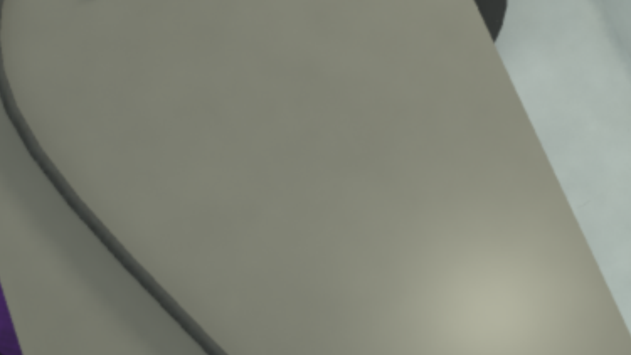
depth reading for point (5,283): 361 millimetres
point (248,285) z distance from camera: 366 millimetres
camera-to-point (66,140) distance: 374 millimetres
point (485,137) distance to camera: 383 millimetres
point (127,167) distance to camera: 373 millimetres
